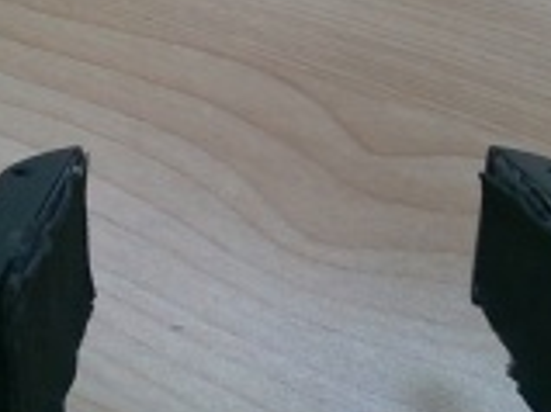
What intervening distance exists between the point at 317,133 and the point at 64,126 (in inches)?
2.39

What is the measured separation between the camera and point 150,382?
5.74 inches

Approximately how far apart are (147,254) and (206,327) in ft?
0.069

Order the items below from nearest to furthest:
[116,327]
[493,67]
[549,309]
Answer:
[549,309] < [116,327] < [493,67]

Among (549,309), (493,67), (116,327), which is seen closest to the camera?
(549,309)

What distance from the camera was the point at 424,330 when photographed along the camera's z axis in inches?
5.80

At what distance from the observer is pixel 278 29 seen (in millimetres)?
188

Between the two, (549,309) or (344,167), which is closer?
(549,309)

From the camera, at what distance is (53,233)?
0.079 meters

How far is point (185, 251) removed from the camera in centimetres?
15.9

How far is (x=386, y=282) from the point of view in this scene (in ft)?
0.501

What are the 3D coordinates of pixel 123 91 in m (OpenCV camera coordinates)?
(-0.038, -0.028, 0.182)

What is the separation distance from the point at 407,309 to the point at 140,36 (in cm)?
9.7

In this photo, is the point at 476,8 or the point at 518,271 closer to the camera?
the point at 518,271

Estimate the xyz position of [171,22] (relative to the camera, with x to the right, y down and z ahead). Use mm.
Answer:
(-27, -48, 192)

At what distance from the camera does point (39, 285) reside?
0.245ft

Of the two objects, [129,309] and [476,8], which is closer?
[129,309]

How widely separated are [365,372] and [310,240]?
29 millimetres

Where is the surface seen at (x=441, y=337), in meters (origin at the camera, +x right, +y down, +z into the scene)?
(0.031, 0.025, 0.146)

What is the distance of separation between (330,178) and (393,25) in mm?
47

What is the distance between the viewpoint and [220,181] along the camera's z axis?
0.548ft

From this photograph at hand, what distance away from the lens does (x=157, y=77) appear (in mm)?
183
